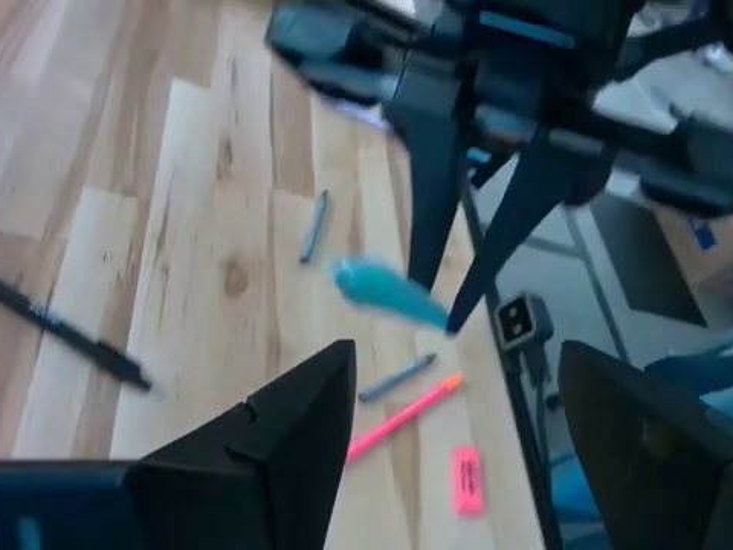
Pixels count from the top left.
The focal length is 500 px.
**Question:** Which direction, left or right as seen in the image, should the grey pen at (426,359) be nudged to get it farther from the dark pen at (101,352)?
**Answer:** Right

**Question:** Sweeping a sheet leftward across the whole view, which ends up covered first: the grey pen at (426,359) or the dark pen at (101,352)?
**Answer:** The grey pen

